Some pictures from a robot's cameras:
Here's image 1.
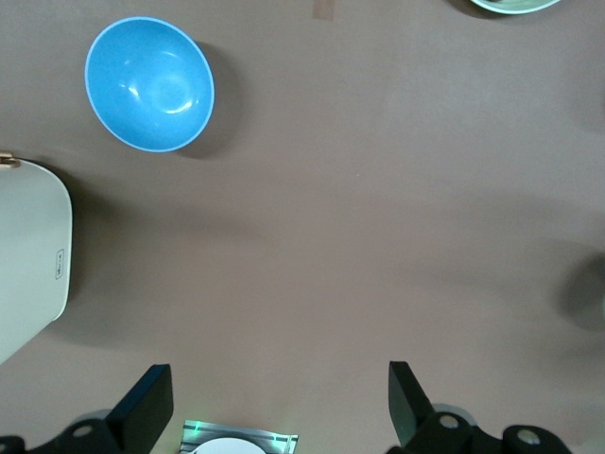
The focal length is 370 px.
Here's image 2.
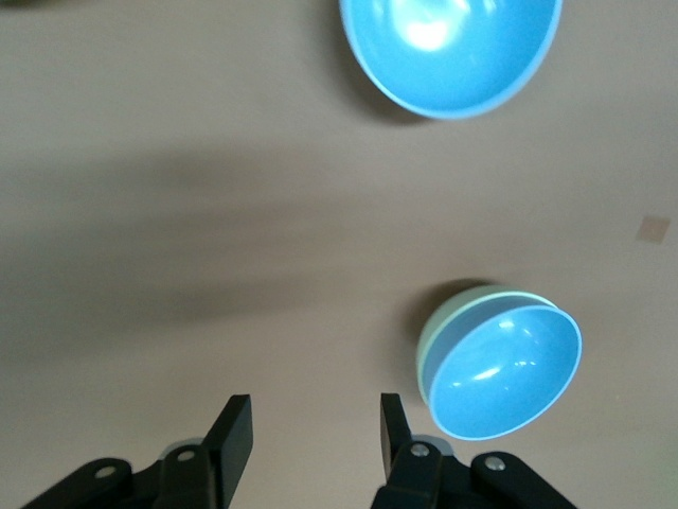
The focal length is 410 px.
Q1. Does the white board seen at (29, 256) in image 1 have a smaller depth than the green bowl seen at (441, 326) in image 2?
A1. No

